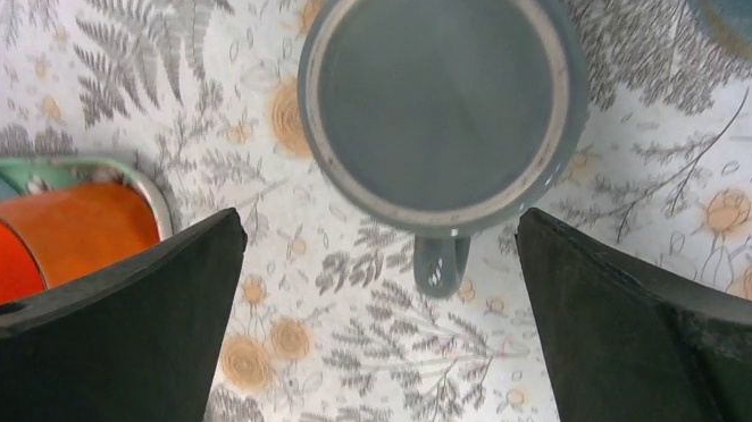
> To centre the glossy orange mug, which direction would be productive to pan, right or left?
left
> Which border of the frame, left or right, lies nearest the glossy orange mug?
left
